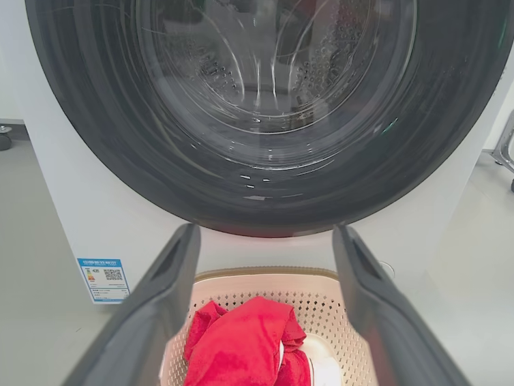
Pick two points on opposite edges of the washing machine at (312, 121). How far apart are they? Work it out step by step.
Real size ≈ 55.6 cm
Edges: (25, 121), (491, 121)
Size in the image = 491 − 25 = 466 px
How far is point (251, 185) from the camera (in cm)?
42.5
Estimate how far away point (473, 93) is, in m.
0.359
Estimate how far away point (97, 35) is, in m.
0.323
